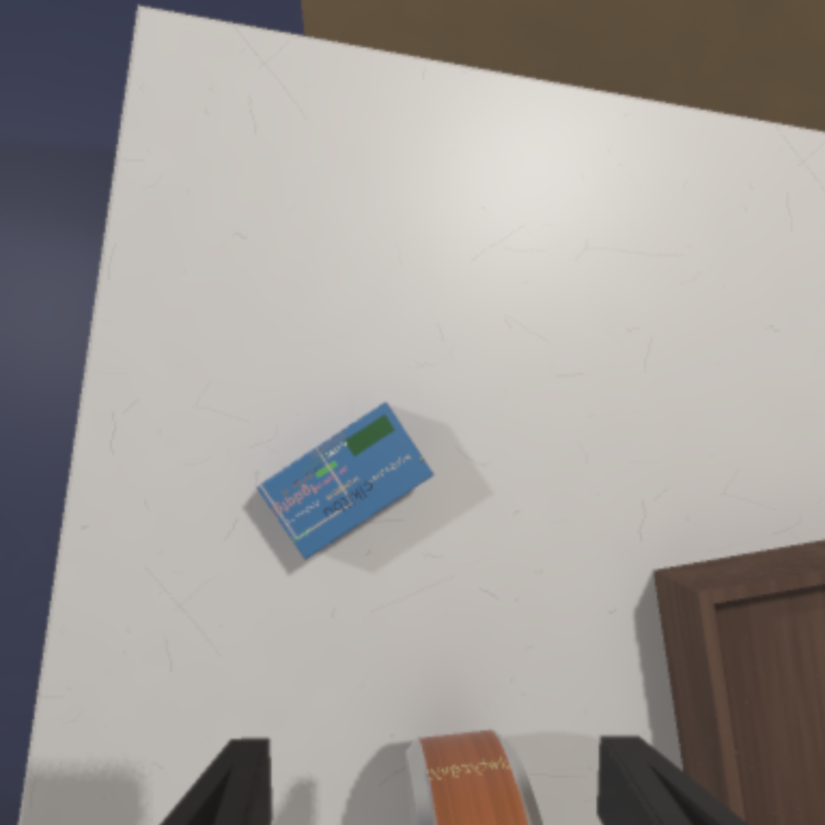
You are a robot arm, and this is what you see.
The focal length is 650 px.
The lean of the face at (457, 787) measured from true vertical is 21 deg.
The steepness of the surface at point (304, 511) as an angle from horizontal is 0 deg.
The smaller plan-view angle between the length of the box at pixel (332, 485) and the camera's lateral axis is 33 deg.
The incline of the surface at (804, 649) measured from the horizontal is 0 deg.
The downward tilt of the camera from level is 84 deg.
